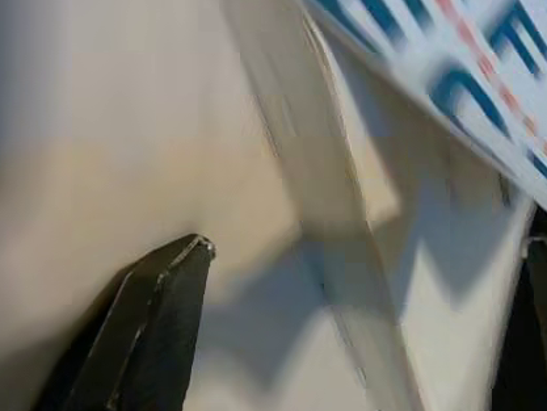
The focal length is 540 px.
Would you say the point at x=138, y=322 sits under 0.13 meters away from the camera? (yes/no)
yes
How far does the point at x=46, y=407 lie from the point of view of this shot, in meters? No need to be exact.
roughly 0.07 meters
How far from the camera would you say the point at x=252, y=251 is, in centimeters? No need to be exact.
roughly 12 centimeters
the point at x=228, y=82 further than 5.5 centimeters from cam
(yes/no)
yes
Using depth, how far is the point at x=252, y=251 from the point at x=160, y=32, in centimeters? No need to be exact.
roughly 5 centimeters
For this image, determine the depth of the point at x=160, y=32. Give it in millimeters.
roughly 99 millimeters
